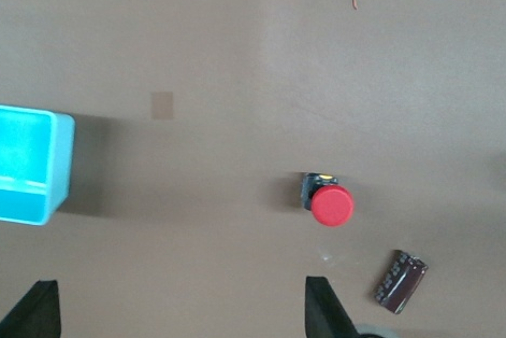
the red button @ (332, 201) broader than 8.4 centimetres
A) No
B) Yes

A

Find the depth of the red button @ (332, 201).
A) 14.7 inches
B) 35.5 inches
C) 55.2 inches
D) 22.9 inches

A

